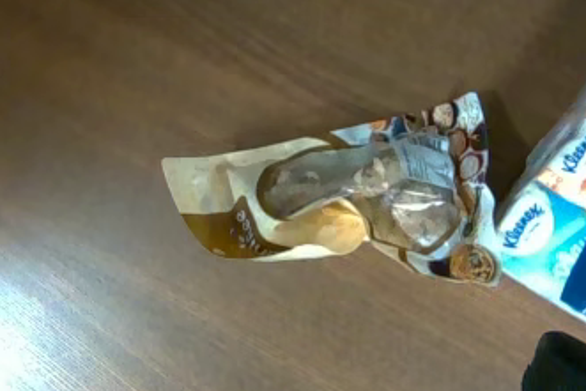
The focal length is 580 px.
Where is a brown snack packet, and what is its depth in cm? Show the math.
Position in the image: (376, 183)
Edges: (207, 247), (487, 187)
Size in pixels = √((487 - 207)² + (247 - 187)²) = 286 px
True size ≈ 18.0 cm
Depth = focal length × true size / size in pixels = 580 × 18.0 / 286 = 36.5 cm
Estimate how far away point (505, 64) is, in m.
0.40
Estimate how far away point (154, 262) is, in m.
0.44
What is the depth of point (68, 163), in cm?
47.3
